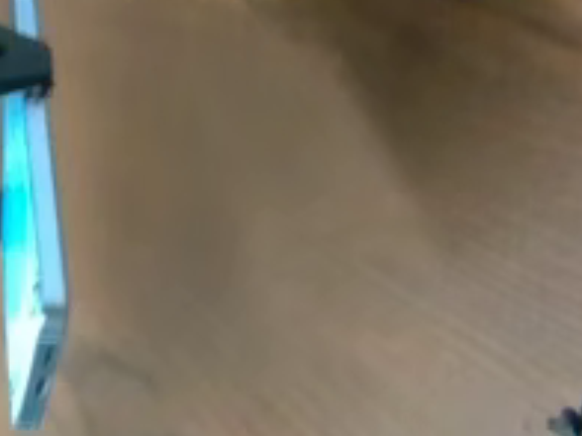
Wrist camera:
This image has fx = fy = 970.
- nearest to cam (point (411,306)|point (283,72)): Point (411,306)
- point (268,392) z distance from camera: 39.5 cm
- sensor-to-point (509,280) distance: 30.9 cm
- camera depth of point (265,381): 39.7 cm
- sensor-to-point (568,191) distance: 29.4 cm
